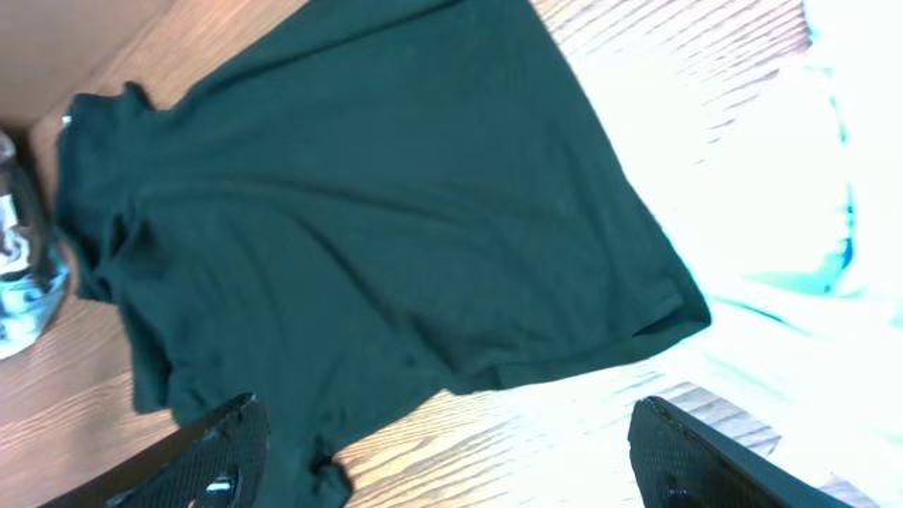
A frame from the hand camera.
State whether the black cloth seen at <361, 232> appears left or right of the gripper.
left

find the forward offset of the black cloth seen at <361, 232> from the fingertips along the gripper's pointing direction
30.4 centimetres

